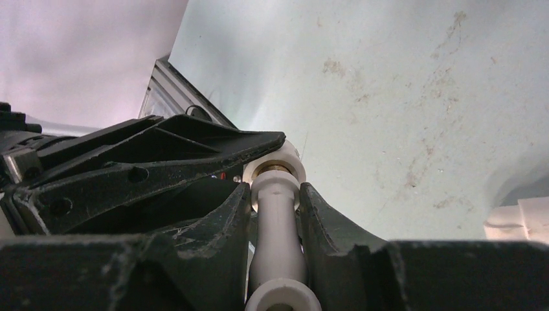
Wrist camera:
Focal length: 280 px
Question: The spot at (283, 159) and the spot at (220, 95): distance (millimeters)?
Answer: 394 millimeters.

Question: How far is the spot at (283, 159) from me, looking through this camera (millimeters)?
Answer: 157 millimeters.

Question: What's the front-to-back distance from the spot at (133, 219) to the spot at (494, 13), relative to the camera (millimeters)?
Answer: 102 millimeters.

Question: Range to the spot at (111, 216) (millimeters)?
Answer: 149 millimeters.

